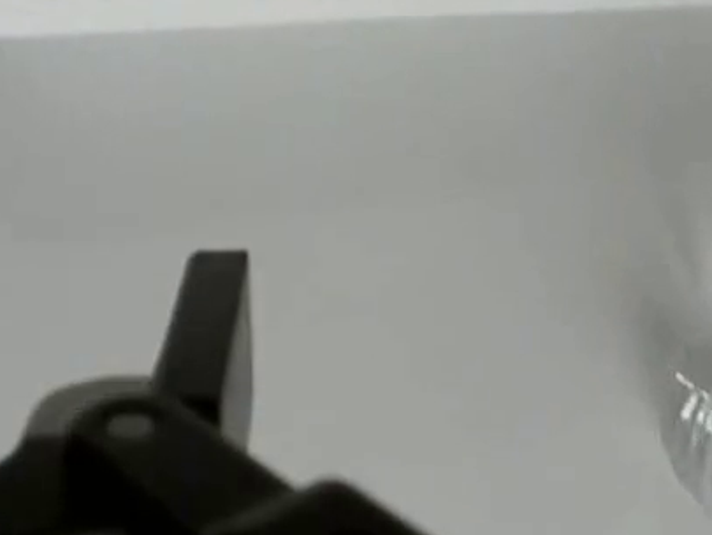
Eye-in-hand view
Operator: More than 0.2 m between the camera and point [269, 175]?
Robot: Yes.
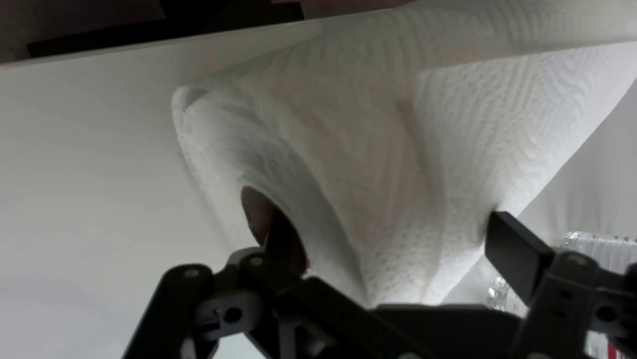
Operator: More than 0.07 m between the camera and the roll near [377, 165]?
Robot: Yes.
